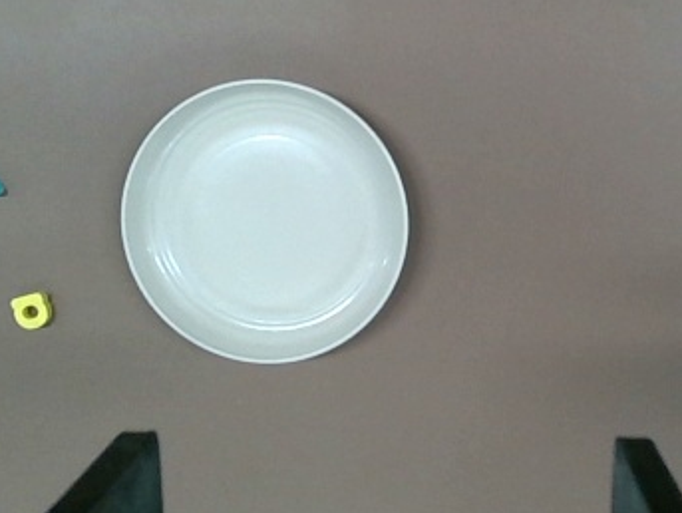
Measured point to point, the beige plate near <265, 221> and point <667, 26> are 31.4 centimetres apart.
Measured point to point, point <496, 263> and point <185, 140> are 23.5 centimetres apart.
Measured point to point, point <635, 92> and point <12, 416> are 51.8 centimetres apart.
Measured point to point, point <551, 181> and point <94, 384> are 37.0 centimetres apart.
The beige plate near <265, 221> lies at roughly 56.1 centimetres from the camera.
